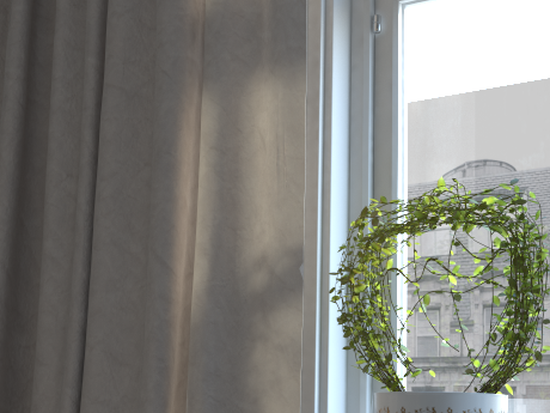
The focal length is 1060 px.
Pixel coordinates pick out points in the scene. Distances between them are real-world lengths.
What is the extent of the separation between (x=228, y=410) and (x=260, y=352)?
10cm

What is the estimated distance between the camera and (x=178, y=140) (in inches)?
70.6

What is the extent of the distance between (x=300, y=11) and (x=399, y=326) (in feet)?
1.94

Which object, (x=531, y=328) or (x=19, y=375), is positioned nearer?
(x=531, y=328)

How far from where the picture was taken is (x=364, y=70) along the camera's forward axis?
202cm

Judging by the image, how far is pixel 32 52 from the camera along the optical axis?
6.98 feet

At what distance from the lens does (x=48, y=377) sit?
1.88 metres

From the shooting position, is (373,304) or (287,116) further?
(373,304)

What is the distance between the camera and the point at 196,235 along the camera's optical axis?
1745mm

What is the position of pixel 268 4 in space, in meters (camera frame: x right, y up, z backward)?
(-0.01, 0.34, -1.79)

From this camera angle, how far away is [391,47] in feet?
6.66

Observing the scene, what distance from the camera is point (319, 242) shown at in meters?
1.91

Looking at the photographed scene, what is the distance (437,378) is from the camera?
1.87m

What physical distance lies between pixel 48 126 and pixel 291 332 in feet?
2.41

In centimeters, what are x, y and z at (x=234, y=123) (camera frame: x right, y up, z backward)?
(-7, 14, -178)

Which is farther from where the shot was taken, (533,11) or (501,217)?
(533,11)

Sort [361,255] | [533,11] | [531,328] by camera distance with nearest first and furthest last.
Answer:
[531,328] → [361,255] → [533,11]

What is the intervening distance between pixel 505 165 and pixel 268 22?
487 mm

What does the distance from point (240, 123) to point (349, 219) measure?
1.05ft

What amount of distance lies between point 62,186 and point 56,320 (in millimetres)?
253

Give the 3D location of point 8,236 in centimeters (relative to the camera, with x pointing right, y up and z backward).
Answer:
(-50, -6, -197)

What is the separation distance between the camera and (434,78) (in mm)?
1993

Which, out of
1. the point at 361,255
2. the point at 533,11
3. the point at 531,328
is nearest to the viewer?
the point at 531,328
